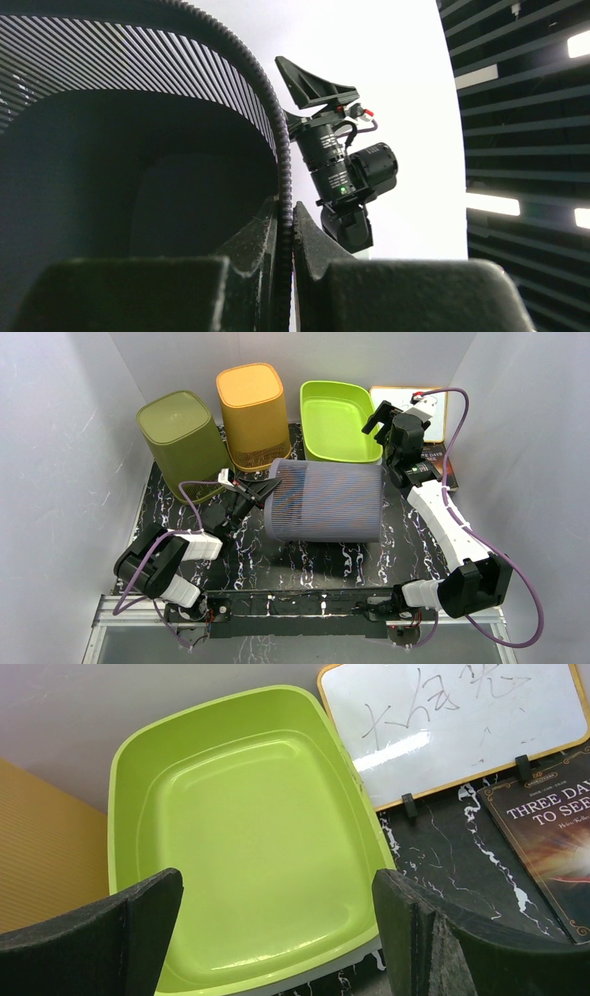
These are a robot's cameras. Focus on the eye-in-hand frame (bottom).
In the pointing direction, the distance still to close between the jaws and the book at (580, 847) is 0.15 metres.
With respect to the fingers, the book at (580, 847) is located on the right.
